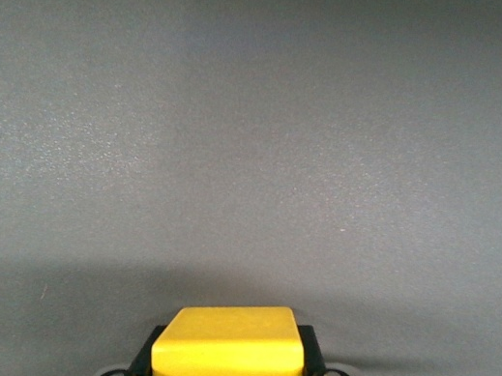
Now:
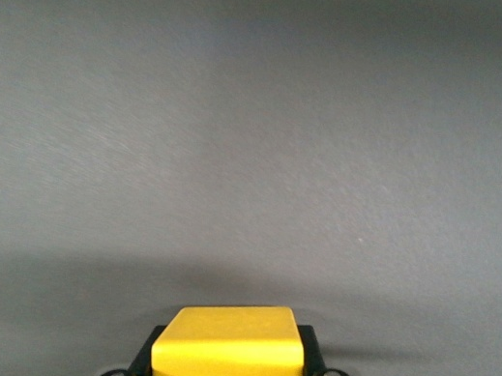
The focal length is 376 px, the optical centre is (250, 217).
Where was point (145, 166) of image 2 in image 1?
[112, 155]
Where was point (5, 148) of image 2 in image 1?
out of view
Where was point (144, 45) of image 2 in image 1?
[110, 28]
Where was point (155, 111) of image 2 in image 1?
[122, 97]
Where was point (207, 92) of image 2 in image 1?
[177, 76]
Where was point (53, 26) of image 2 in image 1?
[13, 8]
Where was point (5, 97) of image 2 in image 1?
out of view
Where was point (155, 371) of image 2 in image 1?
on the gripper
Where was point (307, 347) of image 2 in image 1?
on the gripper
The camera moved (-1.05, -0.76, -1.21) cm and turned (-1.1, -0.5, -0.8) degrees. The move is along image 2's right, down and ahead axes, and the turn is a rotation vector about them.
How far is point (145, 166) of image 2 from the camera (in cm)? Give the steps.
Match in image 1: (112, 155)
Lens distortion: small
Corrected for the turn = (112, 155) rotated by (1.1, 0.5, 0.8) degrees = (116, 146)
Parallax in x = 116 − 145 = -29 px
Pixels from centre = 116 − 250 = -134 px
Depth = (focal length × move right − pixels from centre × move ahead) ÷ parallax = (376 × (-1.05) − (-134) × (-1.21)) ÷ (-29) = (-394.8 − 162.14) ÷ (-29) = -556.94 ÷ (-29) = 19.2 cm
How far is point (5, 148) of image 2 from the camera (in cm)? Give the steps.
Match in image 1: out of view, so can't triangulate
Depth ≈ 18.6 cm
